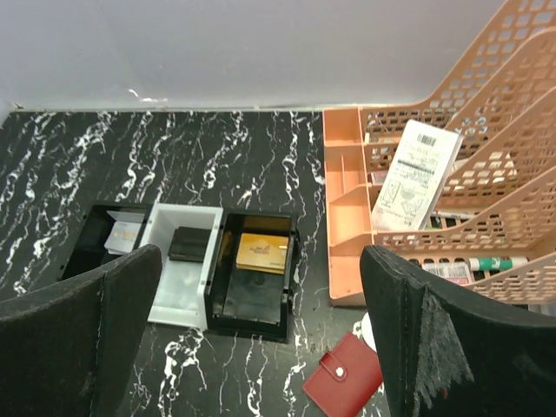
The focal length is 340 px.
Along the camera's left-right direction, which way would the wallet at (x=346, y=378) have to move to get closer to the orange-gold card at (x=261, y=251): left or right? Left
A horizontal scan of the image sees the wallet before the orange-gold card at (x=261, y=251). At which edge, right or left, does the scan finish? Left
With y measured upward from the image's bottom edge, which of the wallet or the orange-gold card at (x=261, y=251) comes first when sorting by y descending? The orange-gold card
